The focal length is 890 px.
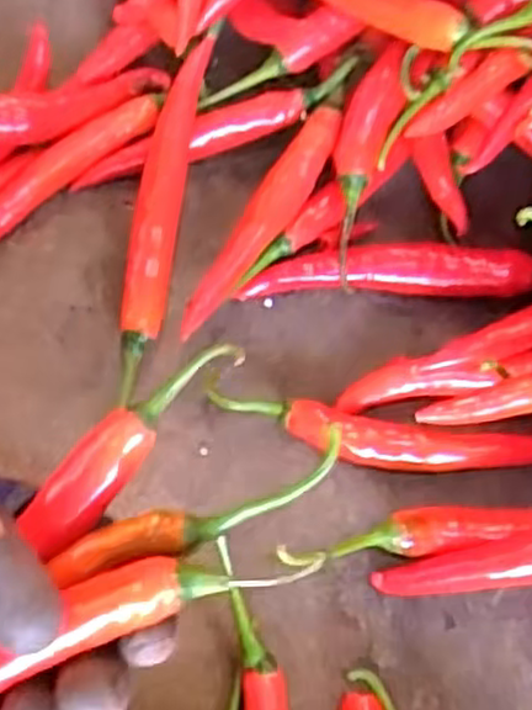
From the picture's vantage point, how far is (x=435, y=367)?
378mm

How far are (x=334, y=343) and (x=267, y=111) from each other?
4.43 inches

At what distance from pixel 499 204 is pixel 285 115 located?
4.21 inches

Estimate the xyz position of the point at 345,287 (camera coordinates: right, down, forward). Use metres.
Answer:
(0.035, -0.030, 0.402)

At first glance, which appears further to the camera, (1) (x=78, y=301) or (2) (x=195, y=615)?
(1) (x=78, y=301)

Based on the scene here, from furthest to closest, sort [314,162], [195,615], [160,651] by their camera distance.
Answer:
[314,162]
[195,615]
[160,651]

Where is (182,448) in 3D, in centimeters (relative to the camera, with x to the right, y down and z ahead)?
(-3.6, 4.0, 38.4)

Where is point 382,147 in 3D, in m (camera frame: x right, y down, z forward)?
(0.050, -0.090, 0.393)

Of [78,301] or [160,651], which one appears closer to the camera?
[160,651]

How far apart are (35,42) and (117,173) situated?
0.08 meters

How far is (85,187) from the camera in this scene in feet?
1.41

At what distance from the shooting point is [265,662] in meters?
0.33

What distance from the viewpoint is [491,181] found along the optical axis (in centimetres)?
42.1

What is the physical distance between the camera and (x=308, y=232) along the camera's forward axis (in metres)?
0.41

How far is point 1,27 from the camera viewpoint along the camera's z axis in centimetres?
46.9

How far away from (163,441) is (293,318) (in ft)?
0.27

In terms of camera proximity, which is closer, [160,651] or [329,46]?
[160,651]

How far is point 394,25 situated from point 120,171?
0.14 meters

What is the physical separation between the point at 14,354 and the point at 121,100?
0.14 metres

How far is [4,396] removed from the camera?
15.28 inches

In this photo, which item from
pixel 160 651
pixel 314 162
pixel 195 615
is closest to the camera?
pixel 160 651

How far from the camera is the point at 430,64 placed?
0.40 meters

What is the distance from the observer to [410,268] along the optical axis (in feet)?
1.31
